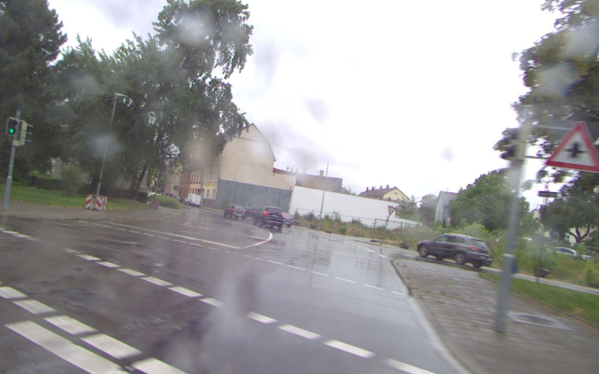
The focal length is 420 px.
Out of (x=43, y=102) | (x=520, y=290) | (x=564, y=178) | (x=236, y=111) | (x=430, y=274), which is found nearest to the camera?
(x=564, y=178)

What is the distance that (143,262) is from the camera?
804 centimetres

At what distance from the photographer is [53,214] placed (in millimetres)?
15540

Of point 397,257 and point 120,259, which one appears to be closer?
point 120,259

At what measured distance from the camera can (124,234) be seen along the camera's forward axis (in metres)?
12.8

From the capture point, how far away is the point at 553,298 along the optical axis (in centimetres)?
1098

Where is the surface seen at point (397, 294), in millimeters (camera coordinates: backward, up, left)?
(-9586, -2331, -2183)

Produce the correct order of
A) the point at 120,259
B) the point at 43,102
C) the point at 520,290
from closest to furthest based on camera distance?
the point at 120,259 < the point at 520,290 < the point at 43,102

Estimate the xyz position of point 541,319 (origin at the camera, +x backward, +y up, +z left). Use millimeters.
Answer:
(-8357, -2452, -4609)

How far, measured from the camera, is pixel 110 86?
33460 mm

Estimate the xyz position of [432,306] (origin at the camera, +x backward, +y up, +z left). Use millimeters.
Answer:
(-8330, -2249, -2549)

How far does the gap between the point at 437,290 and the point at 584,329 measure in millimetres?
2992

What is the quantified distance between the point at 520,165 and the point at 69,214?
15950 mm

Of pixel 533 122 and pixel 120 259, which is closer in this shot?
pixel 533 122

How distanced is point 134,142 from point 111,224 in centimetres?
2571

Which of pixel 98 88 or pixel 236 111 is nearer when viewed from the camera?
pixel 98 88

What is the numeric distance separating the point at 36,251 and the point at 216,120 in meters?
30.2

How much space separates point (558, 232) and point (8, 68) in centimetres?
7972

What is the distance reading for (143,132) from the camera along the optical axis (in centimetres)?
3703

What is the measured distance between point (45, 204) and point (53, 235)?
1009 centimetres

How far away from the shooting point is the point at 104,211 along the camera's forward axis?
21202 millimetres

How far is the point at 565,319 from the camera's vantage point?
8.70m

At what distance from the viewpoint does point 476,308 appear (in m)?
8.69
